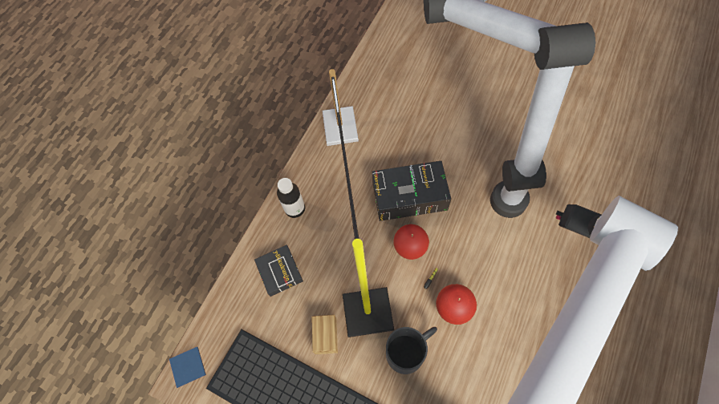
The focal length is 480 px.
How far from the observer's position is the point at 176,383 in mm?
965

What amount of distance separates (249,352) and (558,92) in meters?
0.752

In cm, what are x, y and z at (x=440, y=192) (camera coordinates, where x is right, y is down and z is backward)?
(17.7, -2.0, -104.7)

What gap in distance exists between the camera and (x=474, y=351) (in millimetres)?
970

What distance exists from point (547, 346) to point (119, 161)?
1857mm

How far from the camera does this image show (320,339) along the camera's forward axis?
949 millimetres

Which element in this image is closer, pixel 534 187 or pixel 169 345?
pixel 534 187

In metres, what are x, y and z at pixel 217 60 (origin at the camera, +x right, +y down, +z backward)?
(-0.633, -0.629, -2.141)

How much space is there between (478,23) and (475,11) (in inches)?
0.84

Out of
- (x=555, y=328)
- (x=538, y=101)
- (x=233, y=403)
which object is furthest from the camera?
(x=233, y=403)

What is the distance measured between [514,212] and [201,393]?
29.67 inches

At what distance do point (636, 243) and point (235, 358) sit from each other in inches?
29.41

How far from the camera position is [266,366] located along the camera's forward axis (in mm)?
960

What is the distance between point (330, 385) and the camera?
94.0 cm

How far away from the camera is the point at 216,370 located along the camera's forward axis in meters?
0.978

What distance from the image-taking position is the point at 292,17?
2226 mm

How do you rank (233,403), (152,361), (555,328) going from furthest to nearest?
(152,361), (233,403), (555,328)

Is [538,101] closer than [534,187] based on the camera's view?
Yes

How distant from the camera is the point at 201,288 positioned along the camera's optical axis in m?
1.713

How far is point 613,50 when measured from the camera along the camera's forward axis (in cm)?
126.3

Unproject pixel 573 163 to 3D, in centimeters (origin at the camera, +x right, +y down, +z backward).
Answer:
(50.3, -9.0, -113.3)

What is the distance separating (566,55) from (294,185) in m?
0.577
